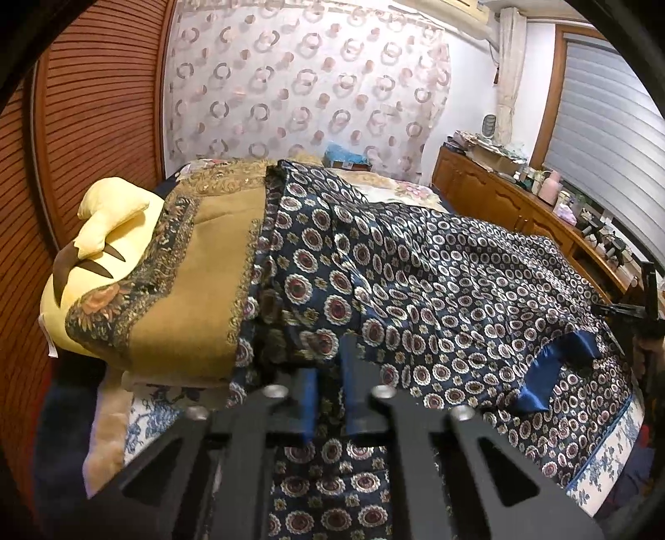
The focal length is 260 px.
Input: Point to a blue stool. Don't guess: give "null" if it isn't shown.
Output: null
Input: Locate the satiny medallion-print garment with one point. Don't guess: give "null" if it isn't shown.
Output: (437, 270)
